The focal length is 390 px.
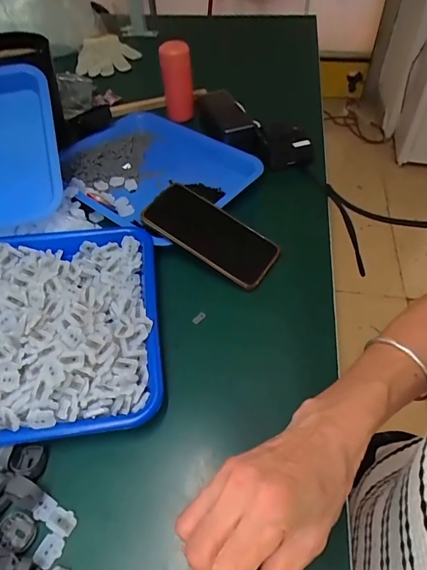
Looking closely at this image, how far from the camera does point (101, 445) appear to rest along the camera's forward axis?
0.355m

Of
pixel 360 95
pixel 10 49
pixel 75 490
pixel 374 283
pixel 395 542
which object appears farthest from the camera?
pixel 360 95

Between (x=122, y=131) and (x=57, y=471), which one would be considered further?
(x=122, y=131)

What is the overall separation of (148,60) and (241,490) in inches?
39.03

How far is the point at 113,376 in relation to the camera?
0.359 metres

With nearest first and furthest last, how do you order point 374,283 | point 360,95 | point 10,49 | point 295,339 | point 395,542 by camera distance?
point 395,542, point 295,339, point 10,49, point 374,283, point 360,95

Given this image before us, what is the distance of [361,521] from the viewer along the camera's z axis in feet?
1.150

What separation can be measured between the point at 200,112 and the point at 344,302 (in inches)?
33.49

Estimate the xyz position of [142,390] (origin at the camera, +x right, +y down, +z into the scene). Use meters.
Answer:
(-0.065, 0.096, 0.360)

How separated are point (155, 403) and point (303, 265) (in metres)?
0.241

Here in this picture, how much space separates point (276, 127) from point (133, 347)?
15.71 inches

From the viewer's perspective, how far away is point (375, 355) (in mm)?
324

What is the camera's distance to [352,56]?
6.974 ft

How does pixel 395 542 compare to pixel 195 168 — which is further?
pixel 195 168

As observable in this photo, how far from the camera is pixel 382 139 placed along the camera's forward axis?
6.274 feet

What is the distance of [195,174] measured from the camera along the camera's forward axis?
60.6 centimetres

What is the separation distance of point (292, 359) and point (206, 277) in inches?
5.36

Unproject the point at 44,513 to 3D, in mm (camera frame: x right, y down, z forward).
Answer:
(-136, 185, 318)

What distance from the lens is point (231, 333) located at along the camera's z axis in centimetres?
43.8

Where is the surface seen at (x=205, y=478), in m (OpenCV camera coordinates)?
(-0.007, 0.164, 0.335)

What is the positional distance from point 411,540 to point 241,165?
1.621 ft

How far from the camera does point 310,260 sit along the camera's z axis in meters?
0.482

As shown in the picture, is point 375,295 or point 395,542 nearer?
point 395,542
